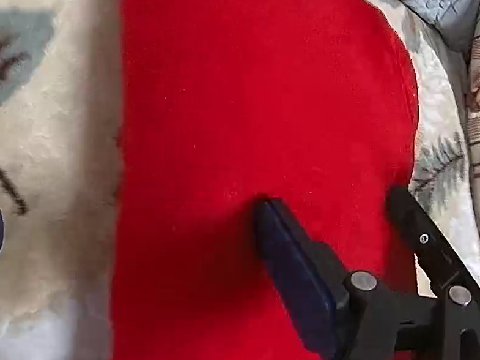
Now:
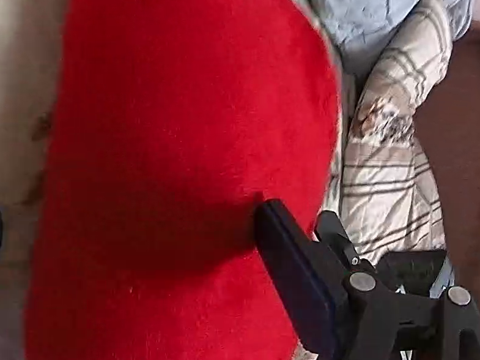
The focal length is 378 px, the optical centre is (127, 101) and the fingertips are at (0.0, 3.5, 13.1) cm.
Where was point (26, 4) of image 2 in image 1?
[94, 46]
